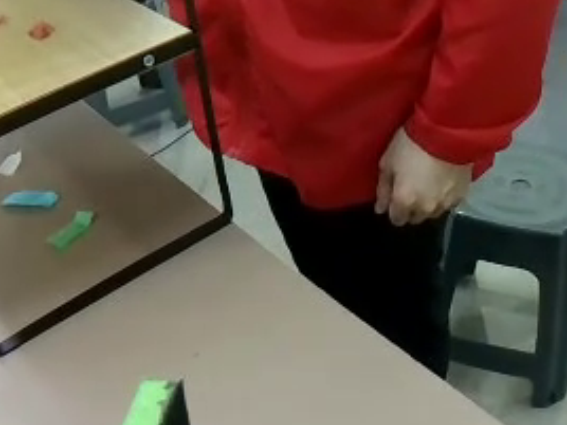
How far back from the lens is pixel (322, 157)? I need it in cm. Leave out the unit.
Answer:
70.4
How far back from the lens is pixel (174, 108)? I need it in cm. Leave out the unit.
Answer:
242.0
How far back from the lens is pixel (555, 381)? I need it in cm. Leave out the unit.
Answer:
136.1
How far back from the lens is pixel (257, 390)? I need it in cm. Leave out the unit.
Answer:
46.2
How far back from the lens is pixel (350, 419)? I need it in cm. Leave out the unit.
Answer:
43.8
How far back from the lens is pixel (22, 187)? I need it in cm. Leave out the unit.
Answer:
66.0
